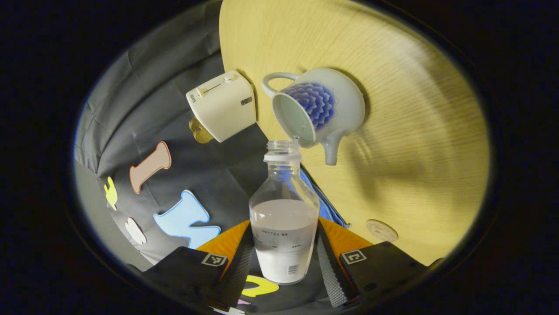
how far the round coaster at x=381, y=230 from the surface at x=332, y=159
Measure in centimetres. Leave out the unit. 27.5
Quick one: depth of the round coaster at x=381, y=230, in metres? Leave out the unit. 0.212
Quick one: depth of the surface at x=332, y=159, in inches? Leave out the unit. 4.6
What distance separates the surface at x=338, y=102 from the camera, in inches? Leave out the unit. 3.9
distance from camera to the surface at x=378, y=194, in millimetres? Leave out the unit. 176
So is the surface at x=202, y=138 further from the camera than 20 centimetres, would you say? yes
